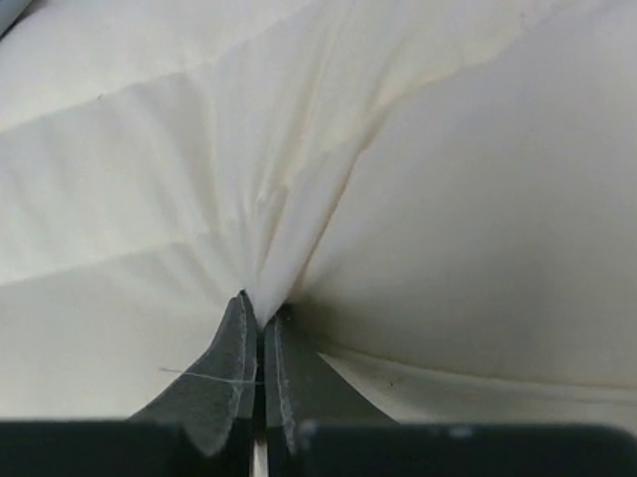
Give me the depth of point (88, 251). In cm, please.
I'd say 21.2 centimetres.
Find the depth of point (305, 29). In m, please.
About 0.175 metres.
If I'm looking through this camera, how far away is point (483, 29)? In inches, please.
The depth is 6.0 inches.
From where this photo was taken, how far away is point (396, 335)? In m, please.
Close to 0.150 metres.
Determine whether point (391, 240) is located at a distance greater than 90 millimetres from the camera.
yes
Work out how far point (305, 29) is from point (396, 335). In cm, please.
It comes to 9.3 centimetres.
